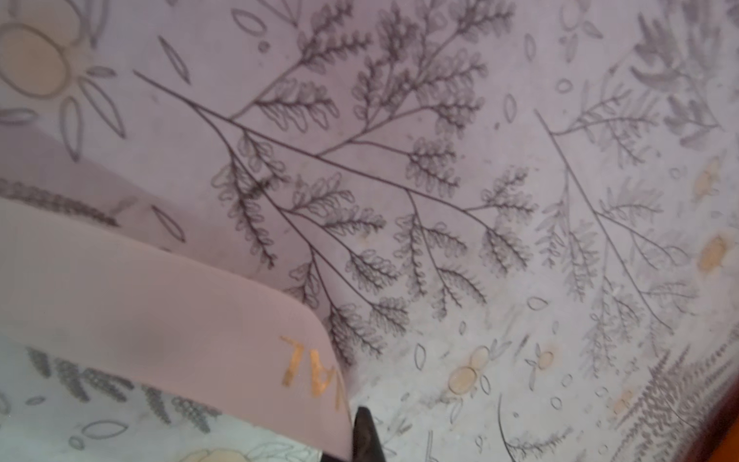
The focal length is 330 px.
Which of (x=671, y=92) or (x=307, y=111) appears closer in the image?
(x=307, y=111)

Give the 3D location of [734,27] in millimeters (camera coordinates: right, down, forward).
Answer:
(130, -68, 126)

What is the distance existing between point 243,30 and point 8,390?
8.6 cm

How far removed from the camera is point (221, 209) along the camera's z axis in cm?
7.2

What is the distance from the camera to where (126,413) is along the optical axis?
7.6 centimetres

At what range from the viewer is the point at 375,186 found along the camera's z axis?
0.086 meters

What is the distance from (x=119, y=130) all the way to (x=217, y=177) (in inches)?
0.75

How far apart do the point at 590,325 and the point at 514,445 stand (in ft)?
0.196

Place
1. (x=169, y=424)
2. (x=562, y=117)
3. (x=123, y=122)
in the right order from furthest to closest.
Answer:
(x=562, y=117)
(x=169, y=424)
(x=123, y=122)

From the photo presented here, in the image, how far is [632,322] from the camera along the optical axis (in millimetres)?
158

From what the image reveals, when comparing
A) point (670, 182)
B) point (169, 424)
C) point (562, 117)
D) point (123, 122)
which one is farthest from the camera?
point (670, 182)

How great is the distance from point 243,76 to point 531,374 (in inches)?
5.68

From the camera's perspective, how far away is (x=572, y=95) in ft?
0.342

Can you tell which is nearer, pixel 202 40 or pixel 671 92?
pixel 202 40

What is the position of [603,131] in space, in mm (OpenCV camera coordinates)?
(78, -31, 114)

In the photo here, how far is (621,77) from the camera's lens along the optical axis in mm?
110

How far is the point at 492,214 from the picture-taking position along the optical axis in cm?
10.5

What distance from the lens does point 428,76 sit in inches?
3.28

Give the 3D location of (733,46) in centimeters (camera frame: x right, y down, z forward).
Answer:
(13.3, -6.3, 12.9)

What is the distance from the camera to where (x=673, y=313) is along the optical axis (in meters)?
0.171

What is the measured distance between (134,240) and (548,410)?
17.2 centimetres

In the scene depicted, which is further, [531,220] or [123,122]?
[531,220]

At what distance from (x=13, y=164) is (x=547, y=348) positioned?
16.8 cm
